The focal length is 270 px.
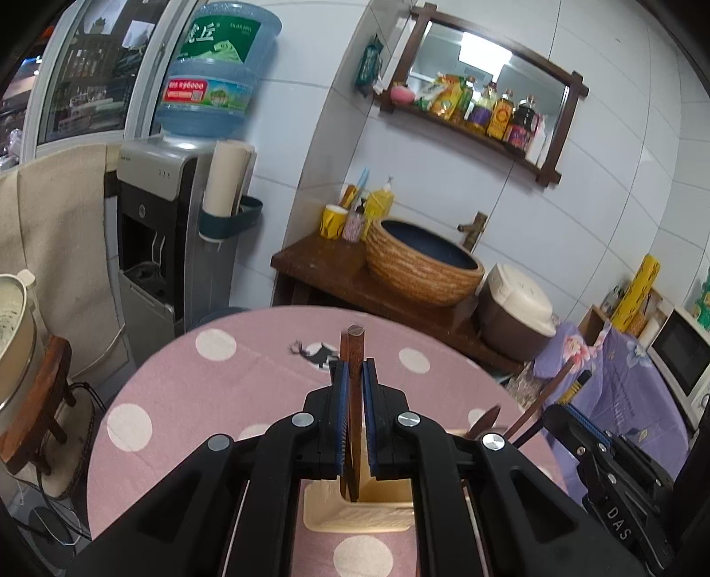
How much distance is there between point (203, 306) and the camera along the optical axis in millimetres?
771

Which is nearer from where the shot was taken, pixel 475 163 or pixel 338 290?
pixel 338 290

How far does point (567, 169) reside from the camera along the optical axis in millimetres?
752

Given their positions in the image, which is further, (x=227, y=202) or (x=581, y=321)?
(x=581, y=321)

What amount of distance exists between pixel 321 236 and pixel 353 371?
2.860 ft

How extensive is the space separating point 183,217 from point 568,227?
1335 millimetres

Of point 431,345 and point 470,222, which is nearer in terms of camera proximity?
point 431,345

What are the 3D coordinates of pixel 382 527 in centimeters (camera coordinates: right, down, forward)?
(2.9, 25.0, 21.8)

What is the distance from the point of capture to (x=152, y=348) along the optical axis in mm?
731

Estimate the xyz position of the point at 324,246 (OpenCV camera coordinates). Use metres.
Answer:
(-0.105, -0.172, 0.892)

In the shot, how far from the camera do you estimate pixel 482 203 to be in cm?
93.3

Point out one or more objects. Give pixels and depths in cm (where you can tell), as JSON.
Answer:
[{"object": "pink dotted table", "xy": [213, 391], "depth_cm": 32.9}, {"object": "woven basin", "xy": [422, 262], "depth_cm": 65.9}, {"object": "water dispenser", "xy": [178, 231]}, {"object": "cream utensil holder", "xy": [355, 515], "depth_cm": 16.3}, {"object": "pot", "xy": [27, 369]}, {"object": "brown chopstick", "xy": [355, 351]}]

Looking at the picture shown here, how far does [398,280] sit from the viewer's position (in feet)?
2.35

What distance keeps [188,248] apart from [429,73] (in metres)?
1.04

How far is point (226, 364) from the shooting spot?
0.38 m

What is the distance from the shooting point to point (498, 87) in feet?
2.25

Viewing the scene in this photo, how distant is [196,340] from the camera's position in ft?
1.27

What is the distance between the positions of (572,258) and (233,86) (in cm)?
135.1
